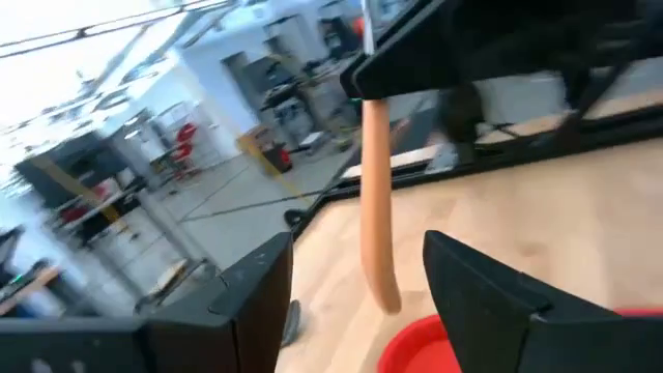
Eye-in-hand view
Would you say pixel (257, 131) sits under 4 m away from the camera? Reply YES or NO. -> NO
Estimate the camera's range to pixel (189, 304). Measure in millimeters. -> 62 mm or so.
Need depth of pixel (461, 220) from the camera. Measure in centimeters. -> It's about 53.3 cm away.
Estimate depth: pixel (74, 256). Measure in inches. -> Roughly 121.9 in from the viewpoint.
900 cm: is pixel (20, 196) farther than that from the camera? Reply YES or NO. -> NO
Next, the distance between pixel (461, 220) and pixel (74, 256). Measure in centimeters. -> Somewhere around 371.8 cm.
